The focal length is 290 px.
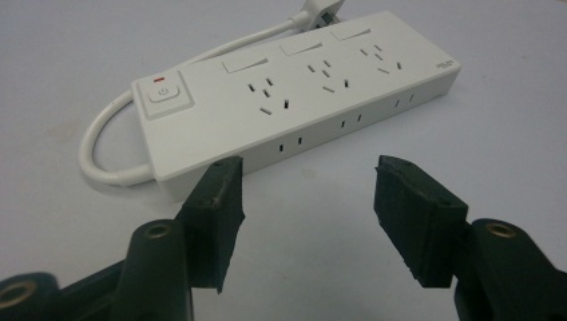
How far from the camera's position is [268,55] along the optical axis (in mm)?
206

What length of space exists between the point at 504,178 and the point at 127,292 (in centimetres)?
20.7

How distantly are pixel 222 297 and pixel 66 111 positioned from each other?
0.579 feet

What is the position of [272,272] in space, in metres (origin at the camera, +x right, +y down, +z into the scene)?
(-0.005, 0.056, 0.144)

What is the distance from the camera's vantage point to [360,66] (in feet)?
0.66

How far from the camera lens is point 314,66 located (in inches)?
7.85

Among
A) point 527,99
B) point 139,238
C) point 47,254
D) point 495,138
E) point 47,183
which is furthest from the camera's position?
point 527,99

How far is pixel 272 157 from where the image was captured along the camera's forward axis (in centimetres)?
17.6

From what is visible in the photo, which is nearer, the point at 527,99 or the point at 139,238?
the point at 139,238

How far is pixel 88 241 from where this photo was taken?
0.15 metres

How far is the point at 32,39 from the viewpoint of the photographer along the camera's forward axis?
260mm

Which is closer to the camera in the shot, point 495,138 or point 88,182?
point 88,182

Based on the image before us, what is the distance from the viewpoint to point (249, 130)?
16.6cm

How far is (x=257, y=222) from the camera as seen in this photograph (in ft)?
0.52

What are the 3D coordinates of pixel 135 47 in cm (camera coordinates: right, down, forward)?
(-13.0, -9.9, 25.4)

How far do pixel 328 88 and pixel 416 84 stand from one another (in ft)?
0.19
